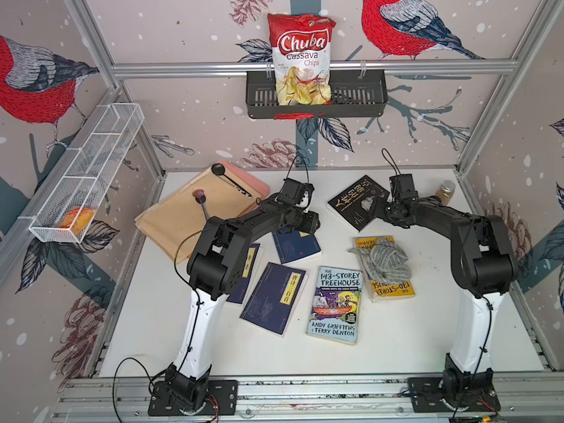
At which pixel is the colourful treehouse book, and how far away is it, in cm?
(336, 292), 88.9 cm
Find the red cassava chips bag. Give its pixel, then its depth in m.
(301, 59), 0.833 m
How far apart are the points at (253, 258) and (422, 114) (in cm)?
77.3
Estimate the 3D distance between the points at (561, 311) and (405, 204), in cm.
49.9
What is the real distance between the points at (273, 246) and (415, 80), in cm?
70.5
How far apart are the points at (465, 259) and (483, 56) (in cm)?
71.7
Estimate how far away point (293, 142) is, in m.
1.213
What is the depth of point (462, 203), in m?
1.138
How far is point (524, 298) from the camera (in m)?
0.952
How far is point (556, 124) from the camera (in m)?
0.823
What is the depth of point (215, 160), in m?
1.245
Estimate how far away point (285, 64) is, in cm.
85.2
